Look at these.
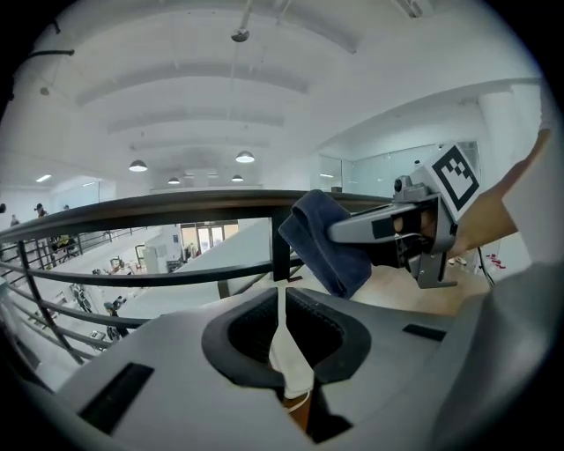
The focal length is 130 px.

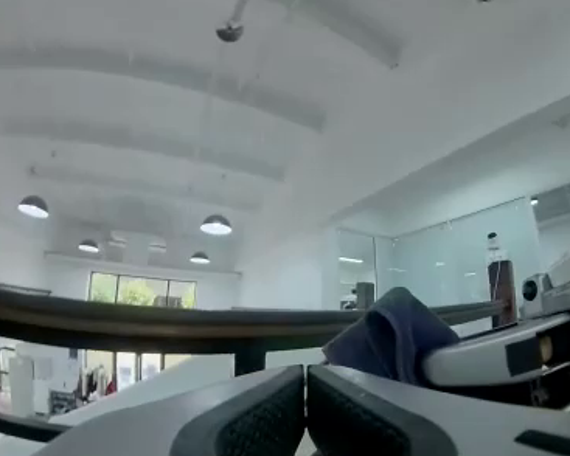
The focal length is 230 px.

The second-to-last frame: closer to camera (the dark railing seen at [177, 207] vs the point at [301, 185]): the dark railing seen at [177, 207]
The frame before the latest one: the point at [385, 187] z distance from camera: 3.89 meters
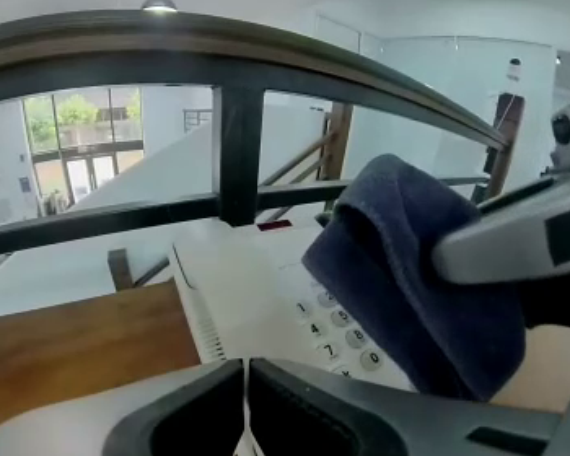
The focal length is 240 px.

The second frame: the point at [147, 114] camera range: 3.85 meters
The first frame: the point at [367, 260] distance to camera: 0.17 meters
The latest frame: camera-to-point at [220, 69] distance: 0.25 meters
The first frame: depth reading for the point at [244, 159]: 4.41 meters
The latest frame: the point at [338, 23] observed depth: 3.93 meters
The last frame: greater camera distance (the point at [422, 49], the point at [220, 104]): the point at [422, 49]
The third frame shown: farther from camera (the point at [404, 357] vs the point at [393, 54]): the point at [393, 54]
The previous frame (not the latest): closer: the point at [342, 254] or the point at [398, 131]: the point at [398, 131]
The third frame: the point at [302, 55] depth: 0.28 meters
